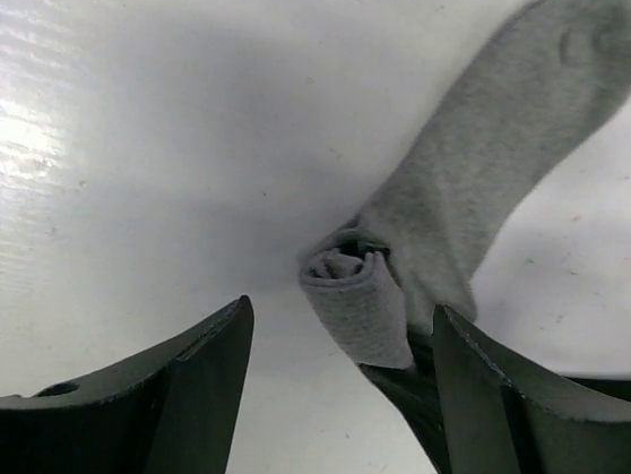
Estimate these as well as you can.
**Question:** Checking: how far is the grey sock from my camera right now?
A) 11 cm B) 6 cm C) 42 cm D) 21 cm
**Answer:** D

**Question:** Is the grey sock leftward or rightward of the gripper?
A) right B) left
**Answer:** A

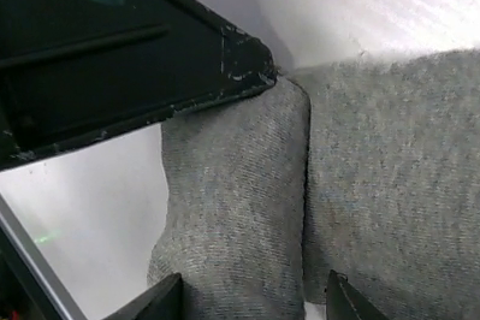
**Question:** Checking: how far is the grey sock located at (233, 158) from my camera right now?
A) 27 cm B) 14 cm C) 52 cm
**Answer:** B

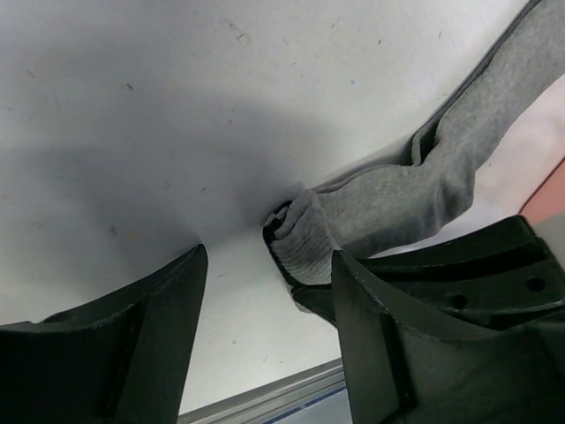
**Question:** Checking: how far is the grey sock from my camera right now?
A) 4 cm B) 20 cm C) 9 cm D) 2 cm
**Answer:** B

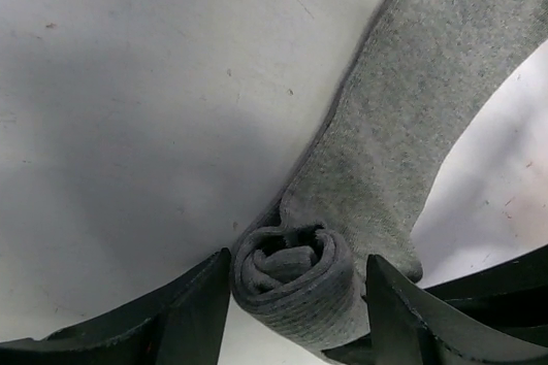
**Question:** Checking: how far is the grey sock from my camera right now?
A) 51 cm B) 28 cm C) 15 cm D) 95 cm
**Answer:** C

